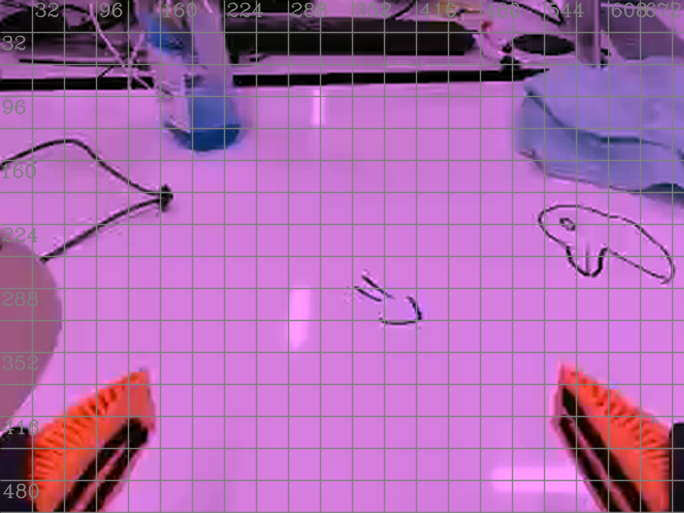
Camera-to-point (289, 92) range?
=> 63.9 centimetres.
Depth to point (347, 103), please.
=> 61.5 centimetres.
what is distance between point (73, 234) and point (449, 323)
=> 27.9 centimetres.
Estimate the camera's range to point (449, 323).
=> 33.0 centimetres.
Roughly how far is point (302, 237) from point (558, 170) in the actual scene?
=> 25.6 centimetres.
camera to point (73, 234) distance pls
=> 37.9 centimetres.
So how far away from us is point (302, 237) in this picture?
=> 40.1 centimetres.
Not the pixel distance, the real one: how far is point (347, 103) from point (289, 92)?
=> 7.8 centimetres.
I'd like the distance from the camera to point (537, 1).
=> 95.8 centimetres.
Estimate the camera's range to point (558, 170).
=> 48.0 centimetres.
